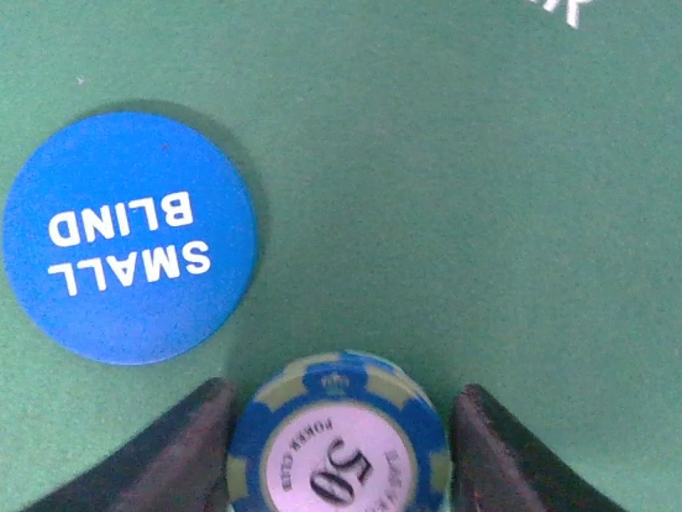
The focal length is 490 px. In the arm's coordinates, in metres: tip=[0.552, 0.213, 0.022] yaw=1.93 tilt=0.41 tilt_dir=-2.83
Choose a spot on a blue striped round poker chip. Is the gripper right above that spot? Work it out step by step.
Blue striped round poker chip: at (337, 448)
Where the gripper would land: (348, 408)
Error right in the image ≈ -0.002 m
Error up in the image ≈ -0.002 m
Image right, in the arm's axes = (cos(yaw), sin(yaw)) = (cos(1.93), sin(1.93)) = (-0.352, 0.936)
Image up, in the arm's axes = (-sin(yaw), cos(yaw)) = (-0.936, -0.352)
Move = error right * image right + error up * image up = -0.002 * (-0.352, 0.936) + (-0.002) * (-0.936, -0.352) = (0.003, -0.001) m
New position = tip + move = (0.552, 0.213) + (0.003, -0.001) = (0.555, 0.212) m
Length of the move = sqrt(0.003^2 + (-0.001)^2) = 0.003 m
Lined up (within 0.02 m)? 0.003 < 0.02, so yes
